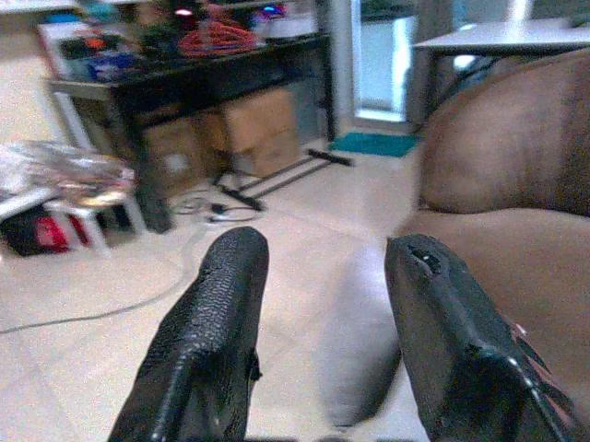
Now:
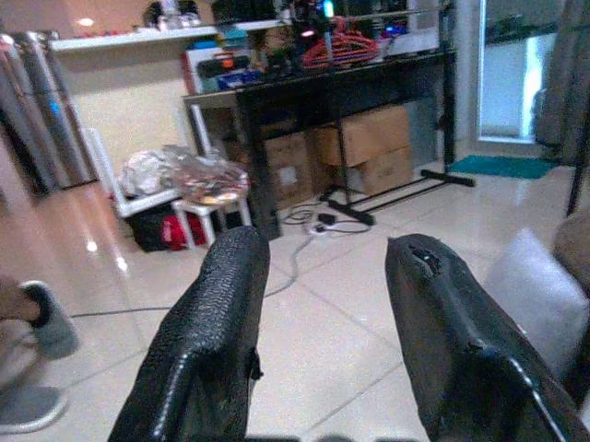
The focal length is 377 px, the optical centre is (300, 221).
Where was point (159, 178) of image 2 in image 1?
[24, 175]
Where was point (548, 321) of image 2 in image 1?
[381, 325]
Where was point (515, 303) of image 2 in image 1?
[361, 310]
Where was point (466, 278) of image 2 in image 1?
on the gripper
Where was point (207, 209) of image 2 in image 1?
[89, 211]
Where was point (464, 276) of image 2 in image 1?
on the gripper
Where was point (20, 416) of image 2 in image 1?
out of view
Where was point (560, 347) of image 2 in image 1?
[391, 341]
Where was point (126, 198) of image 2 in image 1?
out of view
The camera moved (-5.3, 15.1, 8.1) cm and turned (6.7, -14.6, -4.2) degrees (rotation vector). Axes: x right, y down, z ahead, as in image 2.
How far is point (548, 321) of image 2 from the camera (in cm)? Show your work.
Match in image 1: (381, 325)
Lens distortion: small
Corrected for the turn = (381, 325) rotated by (-6.7, 14.6, 4.2) degrees = (485, 397)
Disparity in y = 397 - 321 = 76 px
Pixels from centre = 397 - 221 = 176 px
Depth = (focal length * move down - pixels from centre * move ahead) / disparity = (377 * 15.1 - 176 * 8.1) / 76 = (5692.7 - 1425.6) / 76 = 4267.1 / 76 = 56.1 cm
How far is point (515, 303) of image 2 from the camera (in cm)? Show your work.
Match in image 1: (361, 310)
Lens distortion: small
Corrected for the turn = (361, 310) rotated by (-6.7, 14.6, 4.2) degrees = (461, 376)
Disparity in y = 376 - 303 = 73 px
Pixels from centre = 376 - 221 = 155 px
Depth = (focal length * move down - pixels from centre * move ahead) / disparity = (377 * 15.1 - 155 * 8.1) / 73 = (5692.7 - 1255.5) / 73 = 4437.2 / 73 = 60.8 cm
